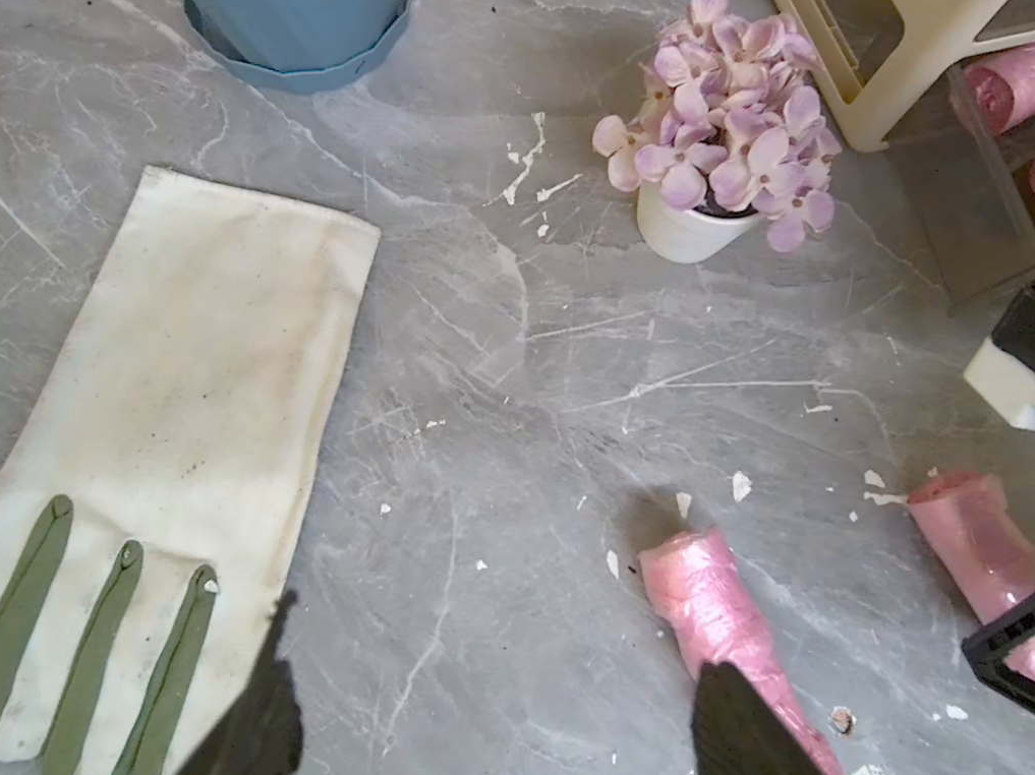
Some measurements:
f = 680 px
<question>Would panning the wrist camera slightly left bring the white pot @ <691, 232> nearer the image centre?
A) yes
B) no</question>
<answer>B</answer>
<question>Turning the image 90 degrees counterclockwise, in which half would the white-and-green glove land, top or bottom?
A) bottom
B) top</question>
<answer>A</answer>
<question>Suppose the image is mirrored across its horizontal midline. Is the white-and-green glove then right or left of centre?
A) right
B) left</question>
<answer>B</answer>
